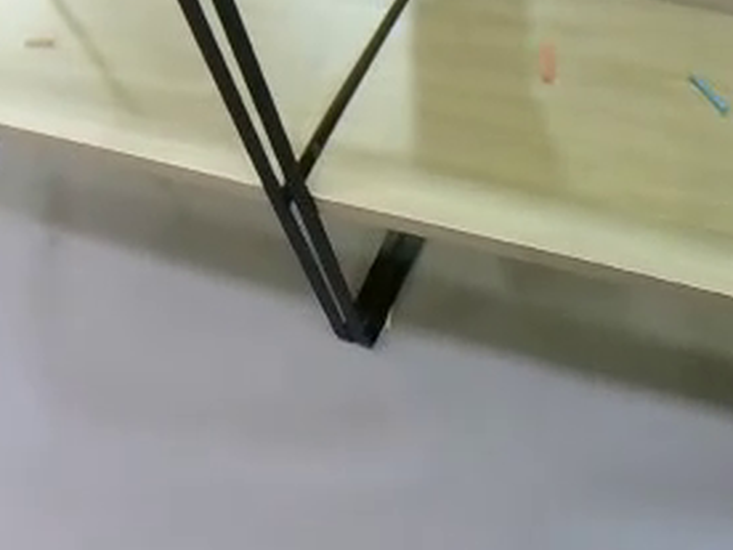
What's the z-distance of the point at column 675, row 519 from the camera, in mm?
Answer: About 519 mm from the camera.
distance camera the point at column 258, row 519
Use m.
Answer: I'd estimate 0.577 m.
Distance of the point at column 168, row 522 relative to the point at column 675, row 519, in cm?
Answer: Straight line: 31.2 cm.
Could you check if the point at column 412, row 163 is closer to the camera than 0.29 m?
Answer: No.
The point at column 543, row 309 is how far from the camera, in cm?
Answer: Approximately 60.9 cm.
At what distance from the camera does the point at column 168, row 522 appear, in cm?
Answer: Depth: 58.9 cm.
